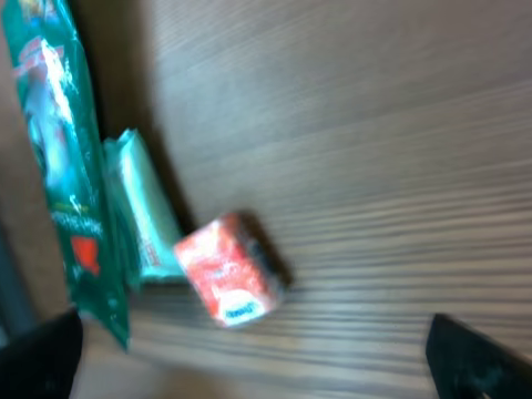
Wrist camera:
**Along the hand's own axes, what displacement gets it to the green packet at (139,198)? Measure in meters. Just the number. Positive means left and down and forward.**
(0.089, 0.043, 0.176)

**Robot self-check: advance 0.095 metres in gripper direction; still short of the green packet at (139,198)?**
Yep.

